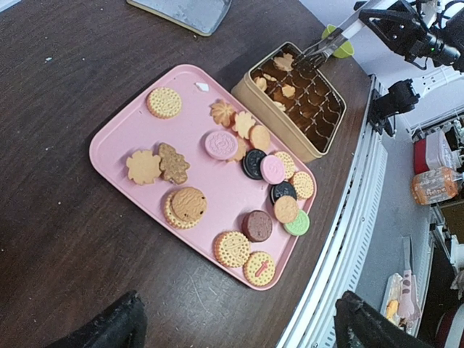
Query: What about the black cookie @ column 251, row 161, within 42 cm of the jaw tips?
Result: yes
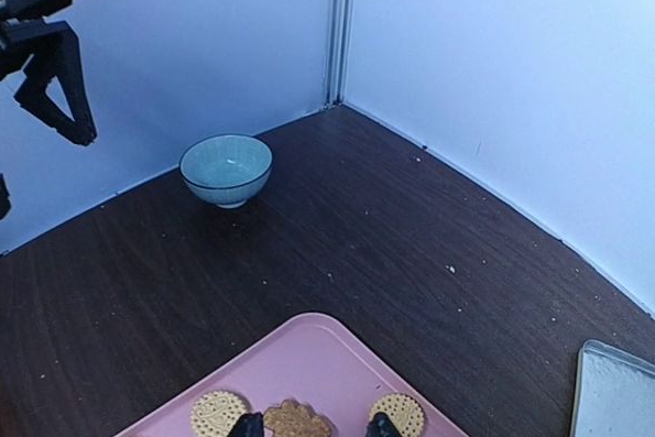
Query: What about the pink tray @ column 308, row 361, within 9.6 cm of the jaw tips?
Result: no
